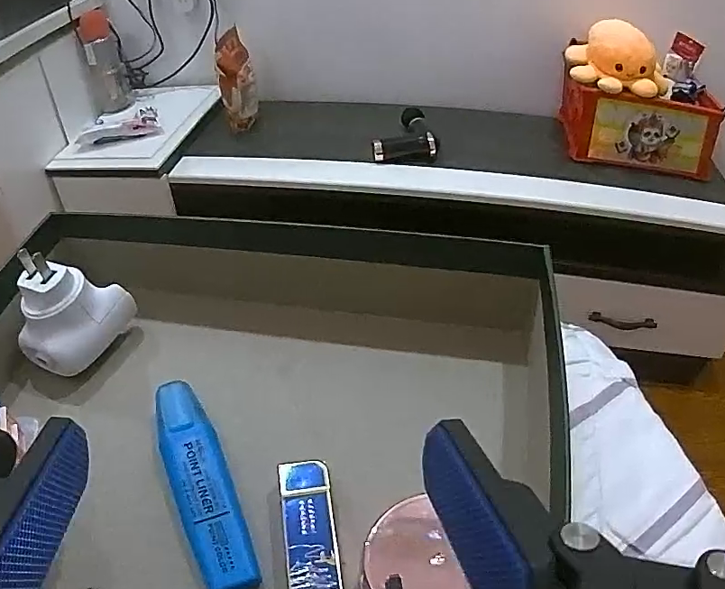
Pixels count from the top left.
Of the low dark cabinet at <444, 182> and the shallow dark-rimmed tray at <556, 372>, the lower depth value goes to the shallow dark-rimmed tray.
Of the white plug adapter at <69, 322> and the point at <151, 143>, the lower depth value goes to the white plug adapter at <69, 322>.
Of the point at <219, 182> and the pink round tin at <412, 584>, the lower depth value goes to the pink round tin at <412, 584>.
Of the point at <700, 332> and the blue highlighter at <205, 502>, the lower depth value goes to the blue highlighter at <205, 502>.
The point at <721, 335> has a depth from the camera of 101.4 centimeters.
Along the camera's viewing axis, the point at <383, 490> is 22.4 centimeters out.
